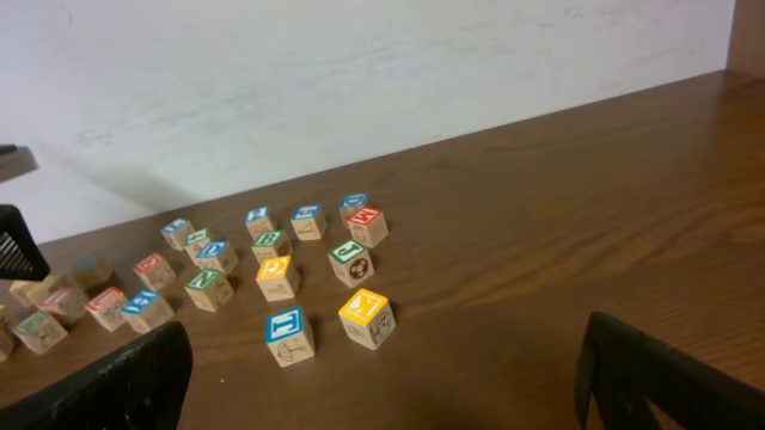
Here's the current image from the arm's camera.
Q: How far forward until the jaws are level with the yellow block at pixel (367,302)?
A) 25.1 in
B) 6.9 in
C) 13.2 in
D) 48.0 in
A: B)
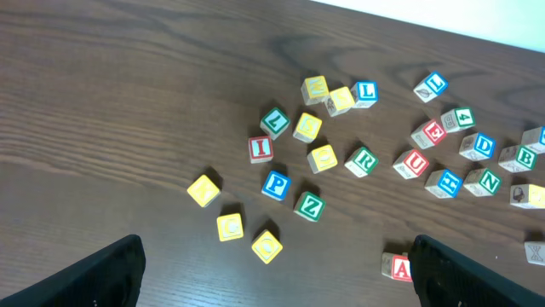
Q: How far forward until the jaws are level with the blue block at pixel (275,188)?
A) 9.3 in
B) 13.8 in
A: A)
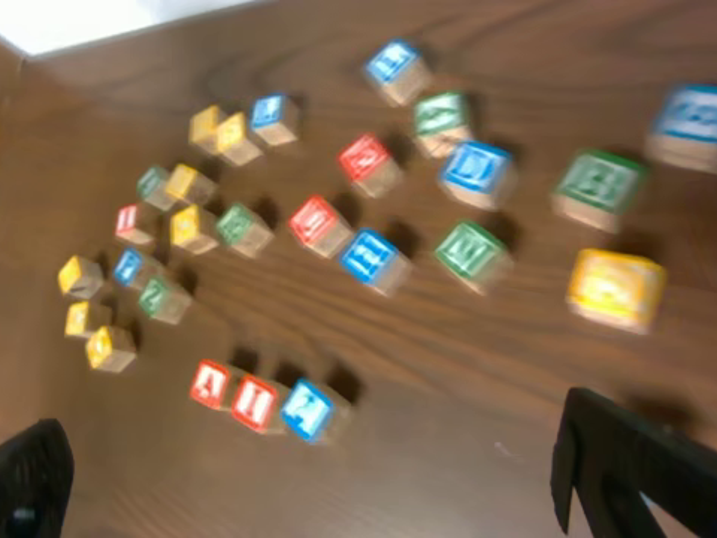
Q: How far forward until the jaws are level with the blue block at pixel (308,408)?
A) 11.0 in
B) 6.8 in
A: B)
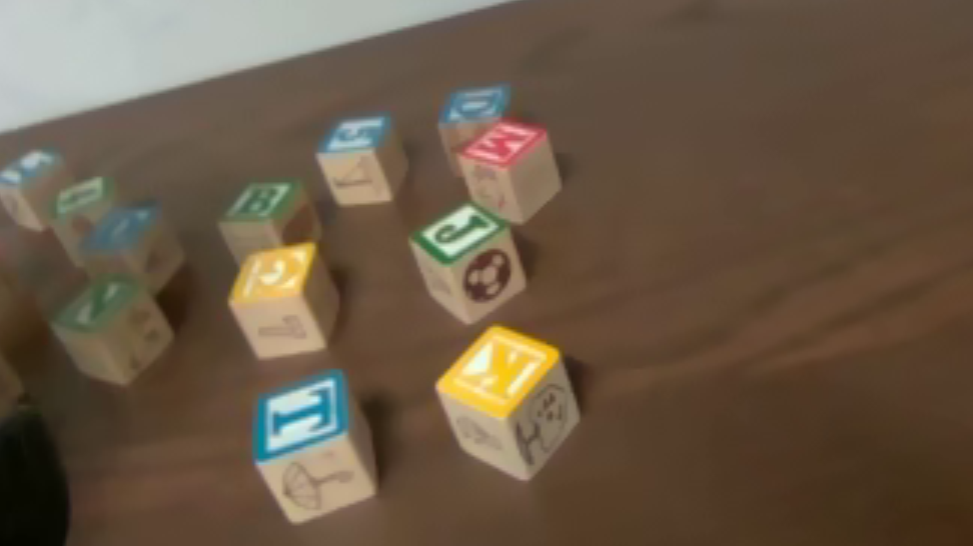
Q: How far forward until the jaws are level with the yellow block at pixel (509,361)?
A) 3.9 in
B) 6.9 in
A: B)
